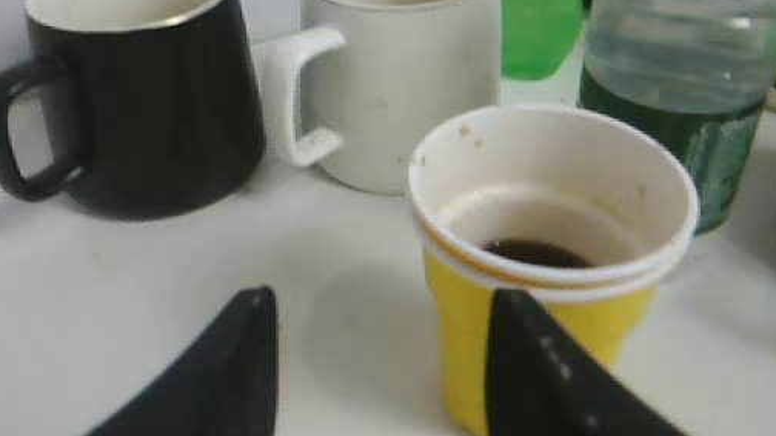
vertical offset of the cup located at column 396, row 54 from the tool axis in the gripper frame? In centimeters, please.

0.3 up

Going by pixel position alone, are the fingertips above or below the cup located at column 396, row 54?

below

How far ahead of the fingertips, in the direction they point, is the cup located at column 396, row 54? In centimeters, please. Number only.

18.2

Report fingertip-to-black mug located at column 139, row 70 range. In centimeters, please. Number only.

18.8

